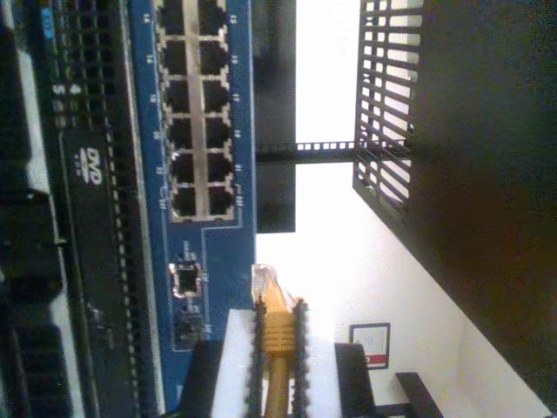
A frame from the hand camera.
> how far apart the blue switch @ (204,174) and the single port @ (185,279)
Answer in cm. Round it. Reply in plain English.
Measured in 3D, the distance from the blue switch @ (204,174) to the single port @ (185,279) is 5 cm.
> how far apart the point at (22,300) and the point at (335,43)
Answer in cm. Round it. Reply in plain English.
Measured in 3D, the distance from the point at (22,300) to the point at (335,43) is 158 cm.
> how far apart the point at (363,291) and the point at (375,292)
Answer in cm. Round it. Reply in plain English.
Measured in 3D, the distance from the point at (363,291) to the point at (375,292) is 11 cm.
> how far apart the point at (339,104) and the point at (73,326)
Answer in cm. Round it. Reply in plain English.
Measured in 3D, the distance from the point at (339,104) to the point at (73,326) is 159 cm.
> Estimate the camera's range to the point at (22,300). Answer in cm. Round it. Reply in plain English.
The distance between the lens and the point at (22,300) is 20 cm.
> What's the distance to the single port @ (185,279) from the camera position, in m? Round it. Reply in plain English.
The estimated depth of the single port @ (185,279) from the camera is 0.23 m.
